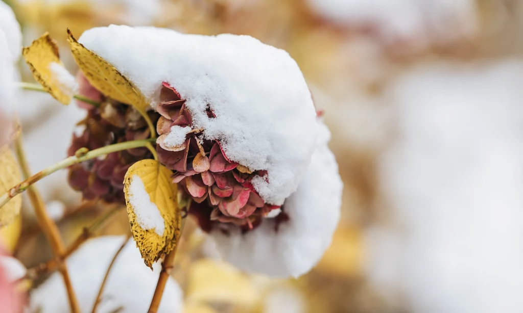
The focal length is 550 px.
Query: Determine the physical width of the yellow leaf located at [152, 208].
A) 2.9 centimeters
B) 5.8 centimeters
Result: A
Query: What's the camera's distance to the yellow leaf located at [152, 208]?
A) 48.2 centimeters
B) 30.9 centimeters
Result: B
Query: Please compute the straight-line distance between the yellow leaf located at [152, 208] and the flower cluster located at [206, 166].
A) 4.0 centimeters
B) 1.9 centimeters
Result: A
